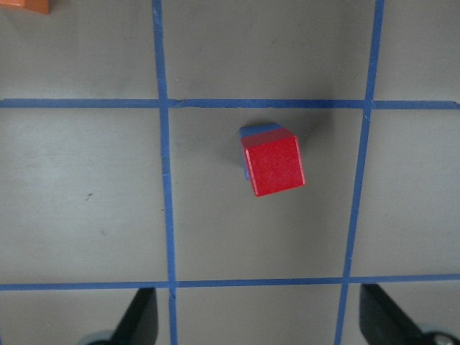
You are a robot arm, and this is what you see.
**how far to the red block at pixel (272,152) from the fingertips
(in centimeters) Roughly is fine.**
16

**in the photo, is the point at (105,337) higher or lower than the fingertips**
lower

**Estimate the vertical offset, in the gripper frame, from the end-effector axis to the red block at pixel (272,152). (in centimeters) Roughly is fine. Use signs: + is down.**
-6

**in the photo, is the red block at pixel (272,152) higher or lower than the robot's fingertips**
higher

